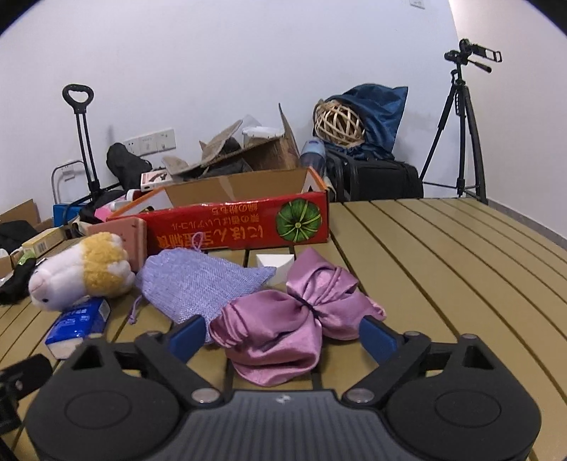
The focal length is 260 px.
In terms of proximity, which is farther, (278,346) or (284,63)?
(284,63)

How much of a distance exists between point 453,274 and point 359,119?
76.3 centimetres

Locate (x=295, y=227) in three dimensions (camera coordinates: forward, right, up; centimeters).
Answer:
(33.9, 1.3, 3.7)

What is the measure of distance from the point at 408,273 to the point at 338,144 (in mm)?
740

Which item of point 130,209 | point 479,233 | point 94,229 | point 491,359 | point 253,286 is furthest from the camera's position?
point 130,209

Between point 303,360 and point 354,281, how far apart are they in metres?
0.065

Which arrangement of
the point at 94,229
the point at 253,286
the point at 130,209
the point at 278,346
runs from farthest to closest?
1. the point at 130,209
2. the point at 94,229
3. the point at 253,286
4. the point at 278,346

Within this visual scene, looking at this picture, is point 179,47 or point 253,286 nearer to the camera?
point 253,286

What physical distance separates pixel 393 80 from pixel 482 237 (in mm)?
959

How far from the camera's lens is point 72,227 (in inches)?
24.59

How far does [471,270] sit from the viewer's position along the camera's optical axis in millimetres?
251

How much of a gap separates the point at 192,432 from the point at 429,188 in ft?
4.171

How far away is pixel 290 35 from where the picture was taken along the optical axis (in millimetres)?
809

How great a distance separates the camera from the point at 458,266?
26.4 centimetres

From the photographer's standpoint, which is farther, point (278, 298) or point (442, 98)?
point (442, 98)

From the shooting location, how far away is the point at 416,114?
3.197ft

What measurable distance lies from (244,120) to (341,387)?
873 mm

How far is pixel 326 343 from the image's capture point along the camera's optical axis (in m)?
0.188

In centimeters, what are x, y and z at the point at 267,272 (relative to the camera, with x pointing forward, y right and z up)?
(23.6, -1.6, -1.5)

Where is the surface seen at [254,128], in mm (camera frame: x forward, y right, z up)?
(709, -89, 373)

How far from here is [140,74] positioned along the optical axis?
2.696 feet

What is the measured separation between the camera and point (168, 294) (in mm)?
221

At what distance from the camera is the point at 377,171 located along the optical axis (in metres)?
0.689
